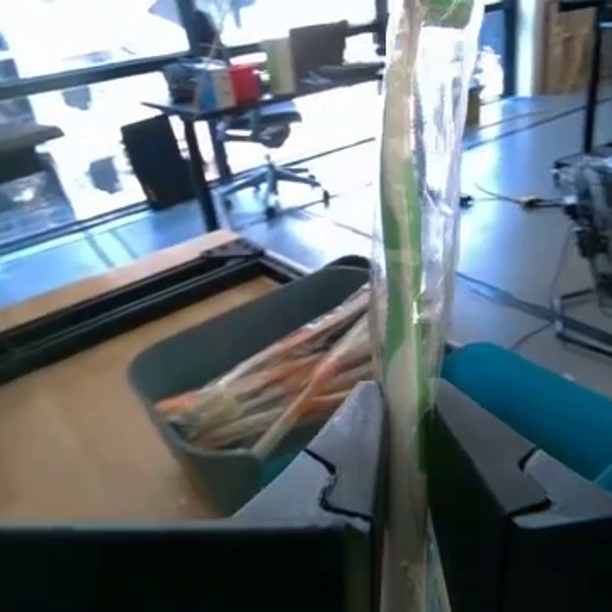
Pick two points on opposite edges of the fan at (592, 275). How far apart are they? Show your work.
Actual span ≈ 63.5 cm
Edges: (585, 160), (598, 352)
Span in pixels = sqrt((598 - 585)^2 + (352 - 160)^2) = 192 px
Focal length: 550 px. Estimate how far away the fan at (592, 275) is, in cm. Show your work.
Distance from the camera = focal length * actual span / span in pixels = 550 * 63.5 / 192 = 181.9 cm
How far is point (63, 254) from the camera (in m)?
3.045
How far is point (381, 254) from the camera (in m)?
0.109
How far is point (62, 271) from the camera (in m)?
2.836
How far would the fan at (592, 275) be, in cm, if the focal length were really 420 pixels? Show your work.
Distance from the camera = focal length * actual span / span in pixels = 420 * 63.5 / 192 = 138.9 cm
